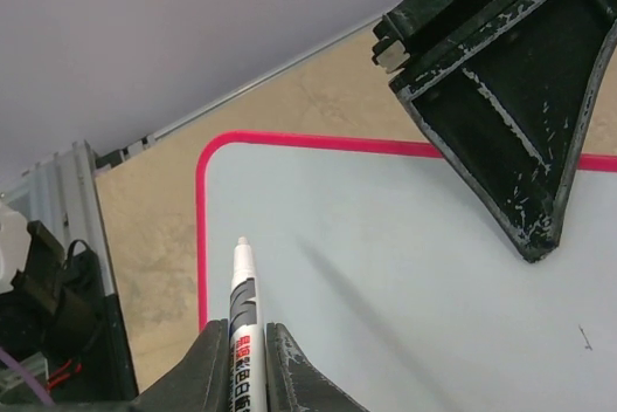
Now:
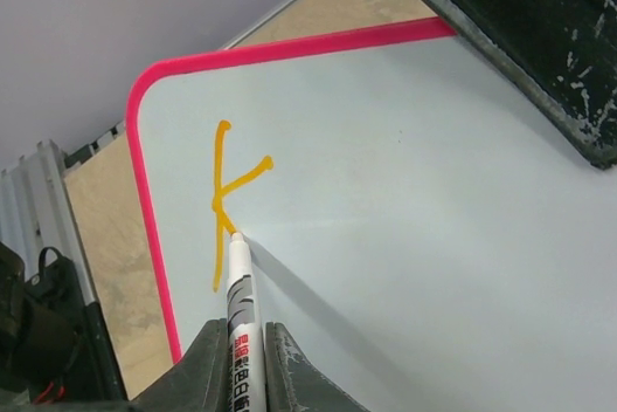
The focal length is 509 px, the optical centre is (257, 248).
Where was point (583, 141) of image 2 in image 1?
[519, 242]
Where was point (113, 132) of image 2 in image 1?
[144, 143]
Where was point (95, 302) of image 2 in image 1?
[114, 294]
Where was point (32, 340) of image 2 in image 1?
[62, 320]
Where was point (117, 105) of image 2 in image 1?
[150, 118]
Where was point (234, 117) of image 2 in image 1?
[282, 182]
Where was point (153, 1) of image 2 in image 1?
[197, 33]
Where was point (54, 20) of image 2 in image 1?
[108, 38]
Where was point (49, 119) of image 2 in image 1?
[88, 123]
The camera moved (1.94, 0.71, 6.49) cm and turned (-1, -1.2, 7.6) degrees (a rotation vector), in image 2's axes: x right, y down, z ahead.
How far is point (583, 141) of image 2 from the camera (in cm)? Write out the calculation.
Match in image 1: (519, 242)
Lens distortion: small
Corrected for the turn = (519, 242) rotated by (1, 1.2, -7.6) degrees = (529, 197)
Parallax in y = 197 − 141 = 56 px
Pixels from centre = 197 − 248 = -51 px
Depth = (focal length × move down − pixels from centre × move ahead) / parallax = (509 × 0.71 − (-51) × 6.49) / 56 = (361.39 − (-330.99)) / 56 = 692.38 / 56 = 12.4 cm
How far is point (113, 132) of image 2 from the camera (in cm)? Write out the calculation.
Match in image 1: (144, 143)
Lens distortion: small
Corrected for the turn = (144, 143) rotated by (1, 1.2, -7.6) degrees = (141, 149)
Parallax in x = 141 − 113 = 28 px
Pixels from centre = 141 − 257 = -116 px
Depth = (focal length × move right − pixels from centre × move ahead) / parallax = (509 × 1.94 − (-116) × 6.49) / 28 = (987.46 − (-752.84)) / 28 = 1740.3 / 28 = 62.2 cm
